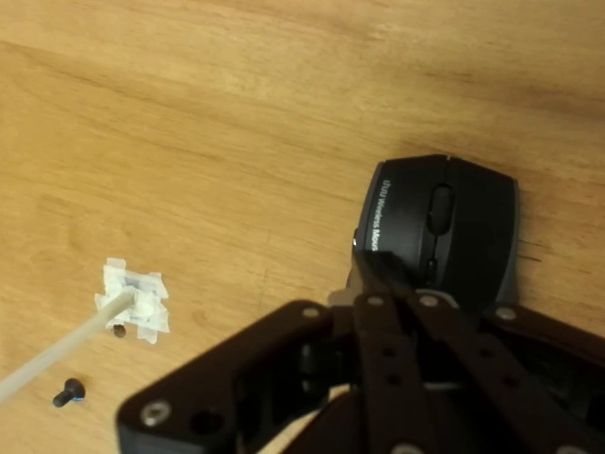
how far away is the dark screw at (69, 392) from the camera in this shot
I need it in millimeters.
286 mm or so.
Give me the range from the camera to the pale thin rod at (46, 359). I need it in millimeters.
Estimated at 206 mm.
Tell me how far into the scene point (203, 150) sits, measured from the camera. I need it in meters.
Its depth is about 0.228 m.
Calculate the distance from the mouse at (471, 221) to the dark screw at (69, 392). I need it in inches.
Looks like 10.2 in.
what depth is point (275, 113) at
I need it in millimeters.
213 mm, roughly.
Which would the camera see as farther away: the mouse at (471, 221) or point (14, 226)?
Point (14, 226) is further away.
